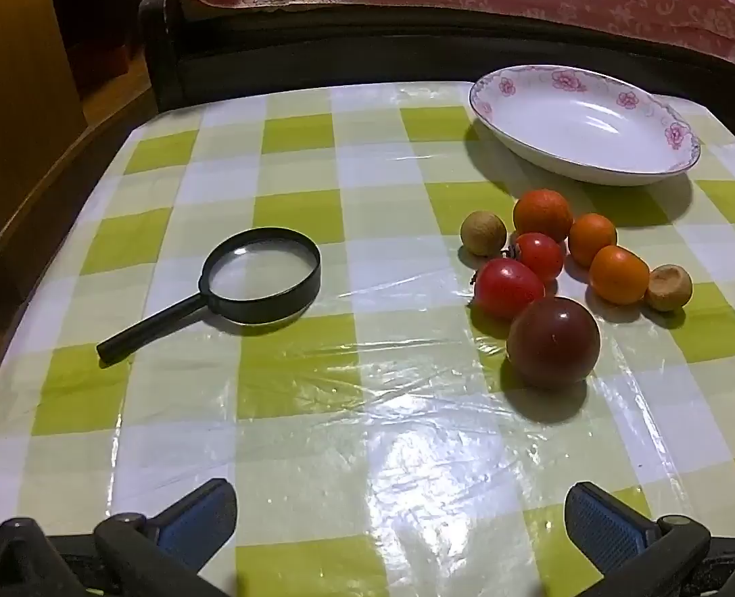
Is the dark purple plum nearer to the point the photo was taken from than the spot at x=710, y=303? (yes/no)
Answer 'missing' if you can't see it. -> yes
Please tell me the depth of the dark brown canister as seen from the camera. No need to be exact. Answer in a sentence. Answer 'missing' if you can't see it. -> missing
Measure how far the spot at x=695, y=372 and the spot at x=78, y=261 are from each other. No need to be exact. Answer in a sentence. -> As the crow flies, the spot at x=695, y=372 to the spot at x=78, y=261 is 368 mm.
